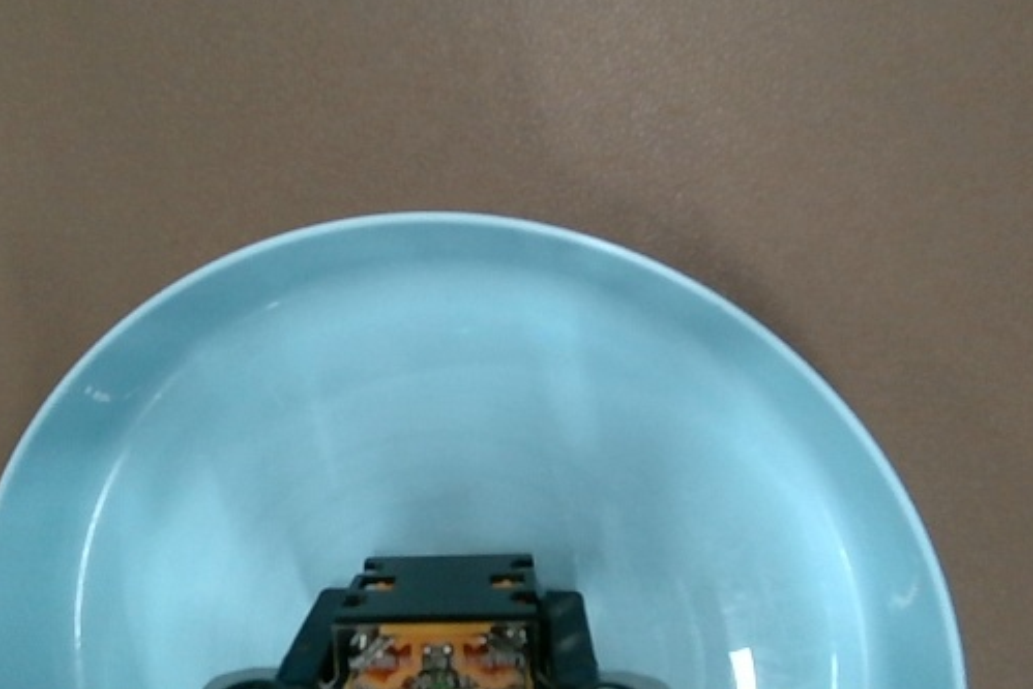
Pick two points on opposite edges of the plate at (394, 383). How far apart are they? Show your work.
Actual size ~ 16.7 cm
Edges: (6, 470), (927, 538)
Apparent size = sqrt((927 - 6)**2 + (538 - 470)**2) = 924 px
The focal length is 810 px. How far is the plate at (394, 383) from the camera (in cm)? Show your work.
Depth = focal length * actual size / apparent size = 810 * 16.7 / 924 = 14.6 cm
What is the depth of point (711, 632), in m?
0.158
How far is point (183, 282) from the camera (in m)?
0.147
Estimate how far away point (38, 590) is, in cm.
16.2
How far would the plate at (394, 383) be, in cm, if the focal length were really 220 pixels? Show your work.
Depth = focal length * actual size / apparent size = 220 * 16.7 / 924 = 4.0 cm
